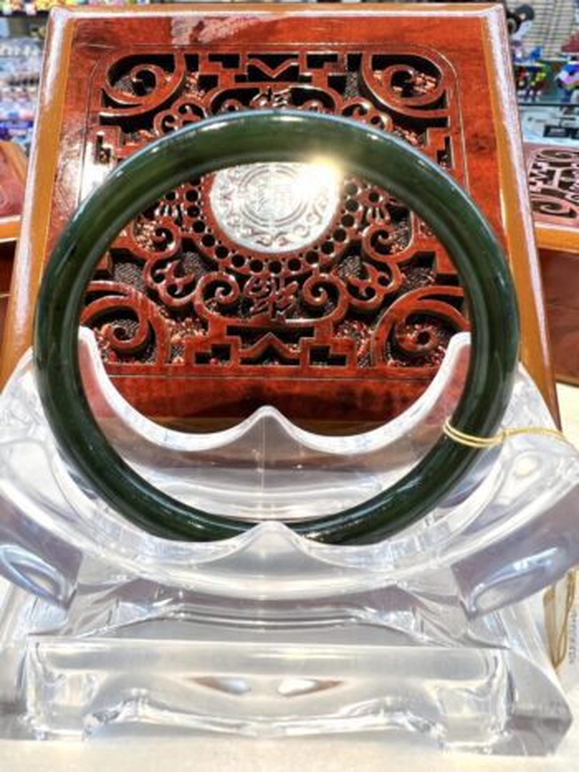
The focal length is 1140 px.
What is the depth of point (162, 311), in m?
0.243
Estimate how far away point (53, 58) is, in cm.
25.5
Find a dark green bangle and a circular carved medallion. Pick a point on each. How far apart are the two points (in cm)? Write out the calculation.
Dark green bangle: at (247, 151), depth ~ 17.1 cm
Circular carved medallion: at (275, 204), depth ~ 24.6 cm
Offset across the image ~ 0.5 cm
Depth offset = 24.6 - 17.1 = 7.5 cm
Straight-line distance = sqrt(offset across the image**2 + depth offset**2) = sqrt(0.5**2 + 7.5**2) = 7.5 cm
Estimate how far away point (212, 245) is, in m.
0.247
